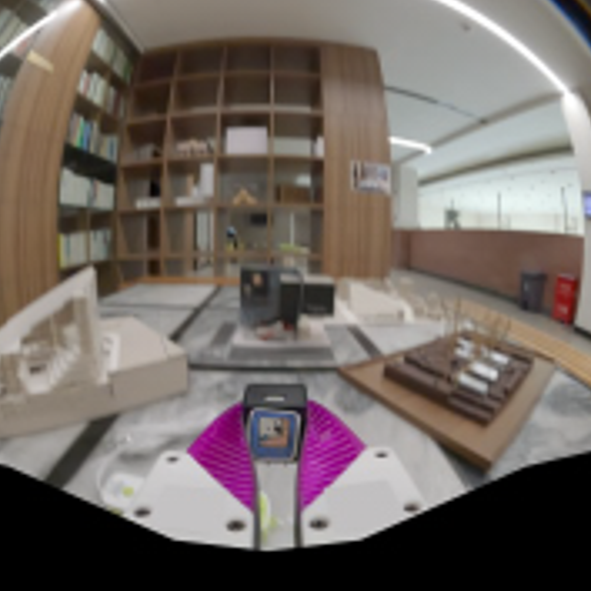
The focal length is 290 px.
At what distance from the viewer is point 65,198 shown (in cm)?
163.0

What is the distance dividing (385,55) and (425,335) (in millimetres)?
3876

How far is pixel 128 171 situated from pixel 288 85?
211.8cm

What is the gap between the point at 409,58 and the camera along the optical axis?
2.69 m

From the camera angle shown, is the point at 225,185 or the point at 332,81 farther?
the point at 225,185

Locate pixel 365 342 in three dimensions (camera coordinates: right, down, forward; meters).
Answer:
(0.218, 0.144, 0.879)

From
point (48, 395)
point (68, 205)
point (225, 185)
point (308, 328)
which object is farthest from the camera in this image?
point (225, 185)

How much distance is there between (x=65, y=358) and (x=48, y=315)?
98 millimetres

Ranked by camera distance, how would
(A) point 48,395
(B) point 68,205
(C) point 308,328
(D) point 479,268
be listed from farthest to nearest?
(D) point 479,268
(B) point 68,205
(C) point 308,328
(A) point 48,395

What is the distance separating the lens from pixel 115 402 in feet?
1.40

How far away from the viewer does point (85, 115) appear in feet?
5.96

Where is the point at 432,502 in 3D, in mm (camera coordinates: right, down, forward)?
(188, 270, 272)

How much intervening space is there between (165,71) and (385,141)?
110.63 inches

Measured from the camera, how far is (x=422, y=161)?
661.7 centimetres

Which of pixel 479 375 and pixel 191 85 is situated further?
pixel 191 85

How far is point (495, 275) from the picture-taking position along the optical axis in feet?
14.58

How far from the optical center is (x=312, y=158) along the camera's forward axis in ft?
9.04

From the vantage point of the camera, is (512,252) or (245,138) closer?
(245,138)

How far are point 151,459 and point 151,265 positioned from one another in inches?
153.02

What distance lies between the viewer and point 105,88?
1.81 m

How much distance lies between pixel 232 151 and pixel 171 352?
2738 millimetres

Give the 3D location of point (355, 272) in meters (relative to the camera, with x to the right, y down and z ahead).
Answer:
(0.614, -0.234, 2.926)

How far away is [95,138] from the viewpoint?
191.7 centimetres
